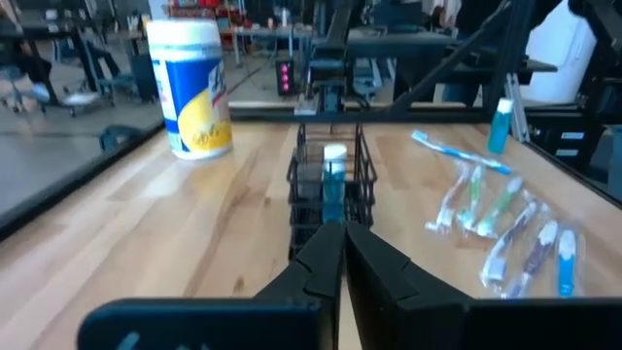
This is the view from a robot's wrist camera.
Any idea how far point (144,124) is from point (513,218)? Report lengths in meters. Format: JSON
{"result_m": 0.679}

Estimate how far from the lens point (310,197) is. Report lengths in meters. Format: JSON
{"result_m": 0.320}

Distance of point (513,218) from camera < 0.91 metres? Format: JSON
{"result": true}

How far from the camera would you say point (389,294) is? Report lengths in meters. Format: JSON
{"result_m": 0.062}

